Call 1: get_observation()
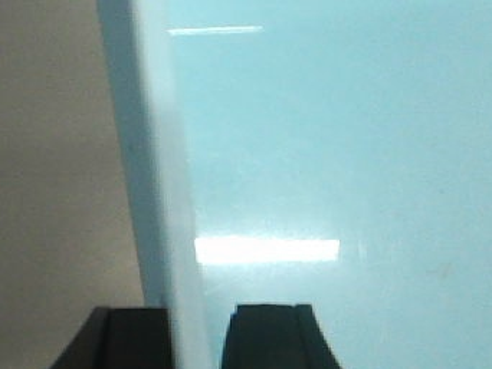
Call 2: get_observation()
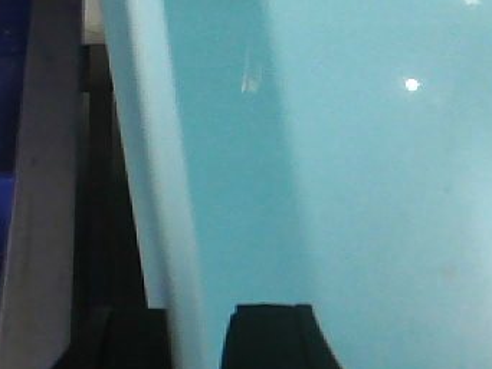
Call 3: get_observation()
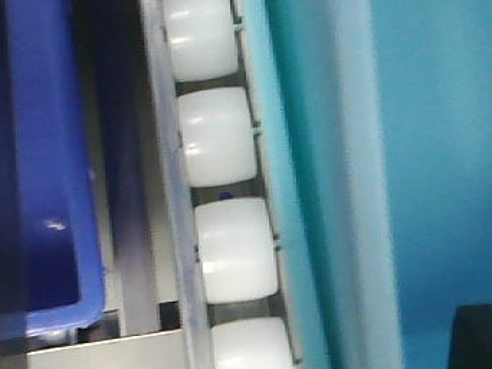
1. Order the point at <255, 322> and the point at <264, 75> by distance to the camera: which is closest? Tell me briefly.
The point at <264, 75>, I think.
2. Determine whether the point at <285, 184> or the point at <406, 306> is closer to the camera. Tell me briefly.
the point at <285, 184>
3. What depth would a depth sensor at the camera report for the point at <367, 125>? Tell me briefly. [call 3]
Approximately 12.8 centimeters.
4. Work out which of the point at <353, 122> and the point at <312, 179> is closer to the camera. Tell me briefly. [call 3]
It looks like the point at <353, 122> is nearer.
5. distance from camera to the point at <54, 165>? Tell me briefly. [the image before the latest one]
That's 42.5 centimeters.
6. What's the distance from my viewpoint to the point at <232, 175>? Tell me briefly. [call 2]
21.1 centimeters from the camera.
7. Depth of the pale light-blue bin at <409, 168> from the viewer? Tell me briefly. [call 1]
20.7 centimeters or so.
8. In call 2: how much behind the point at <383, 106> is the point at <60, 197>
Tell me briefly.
Estimated 20.1 centimeters.
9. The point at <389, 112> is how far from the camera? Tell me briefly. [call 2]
It's 20.6 centimeters away.
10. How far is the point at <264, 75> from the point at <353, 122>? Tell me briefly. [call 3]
It's about 5.8 centimeters.
